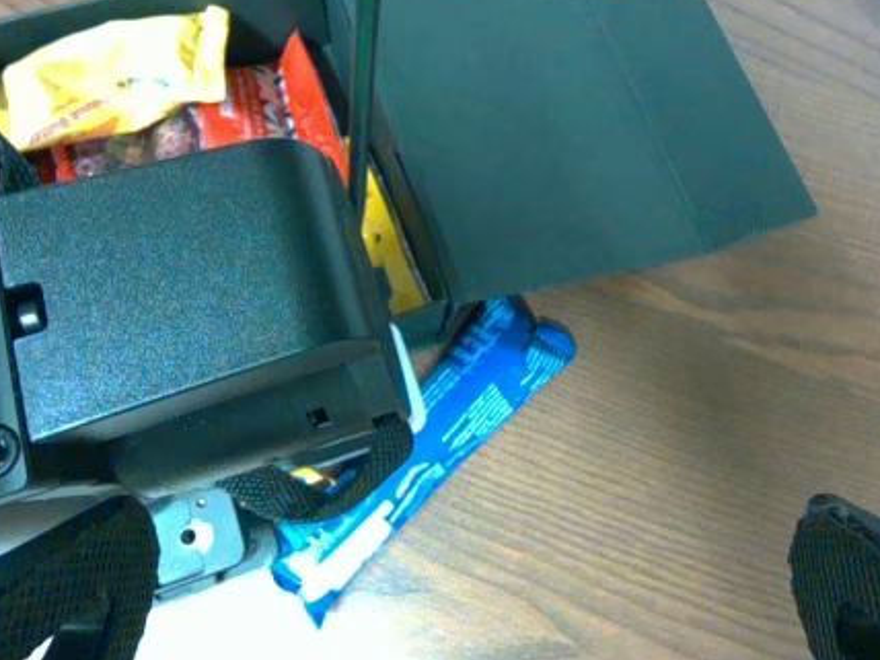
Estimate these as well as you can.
Which side of the fingers is the yellow packet at pixel (107, 81) on, and how far over in cm? Digits only. Count left as positive. 17.1
Forward distance along the gripper's pointing direction, fingertips to the yellow packet at pixel (107, 81) in cm? Digits only. 25.6
Looking at the wrist feed, should the fingers be moved up or down to point at the yellow packet at pixel (107, 81)? up
How much does the wrist need to advance for the fingertips to be even with the blue packet at pixel (508, 352) in cm? Digits only. 21.0
Sideways adjustment for the blue packet at pixel (508, 352) in cm? Digits only. Count left as positive. -2.0
